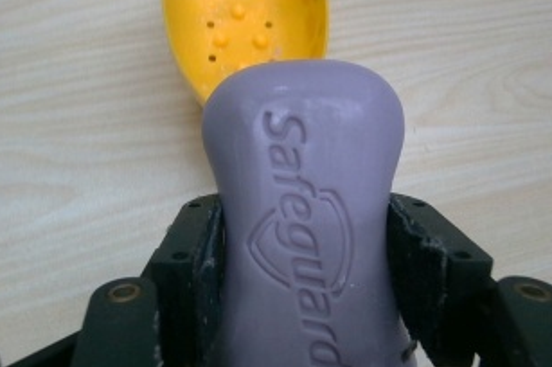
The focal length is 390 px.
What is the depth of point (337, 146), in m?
0.08
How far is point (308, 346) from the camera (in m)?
0.08
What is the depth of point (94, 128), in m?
0.21
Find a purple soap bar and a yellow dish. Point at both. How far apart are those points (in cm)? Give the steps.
Purple soap bar: pixel (304, 117), depth ≈ 8.2 cm
Yellow dish: pixel (241, 22), depth ≈ 19.6 cm
Difference in the image plane ≈ 7.5 cm
Depth difference = 19.6 - 8.2 = 11.4 cm
Straight-line distance = sqrt(difference in the image plane^2 + depth difference^2) = sqrt(7.5^2 + 11.4^2) = 13.6 cm
